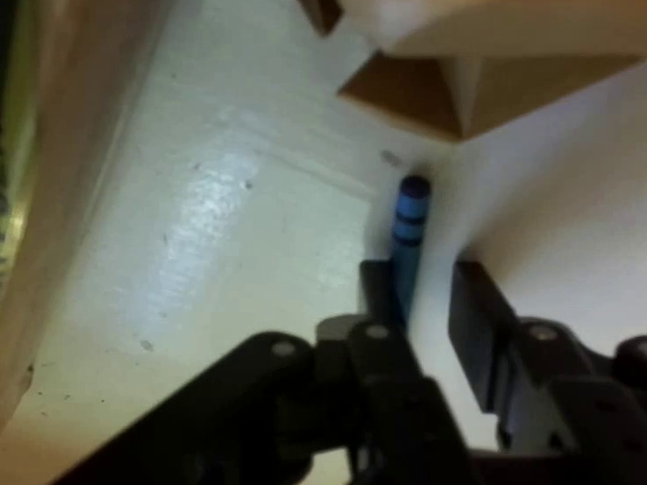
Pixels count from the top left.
- depth at the surface at (x=204, y=62): 14.1 cm.
- depth order the surface at (x=468, y=99) vs the surface at (x=173, y=143) - farther: The surface at (x=173, y=143).
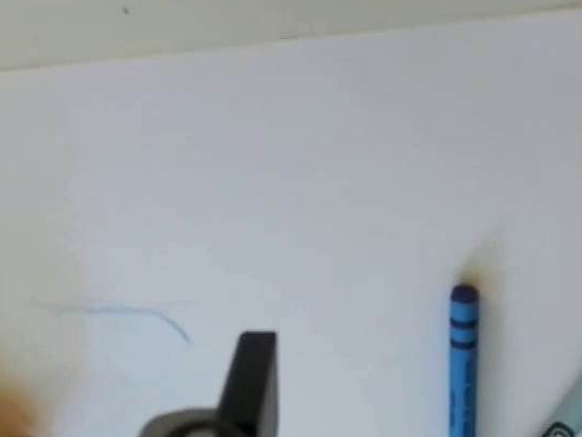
- depth at the paler crayon at (x=566, y=425): 22.6 cm.
- depth order the surface at (x=515, y=2) vs the darker crayon at (x=462, y=393) - farther: The darker crayon at (x=462, y=393).
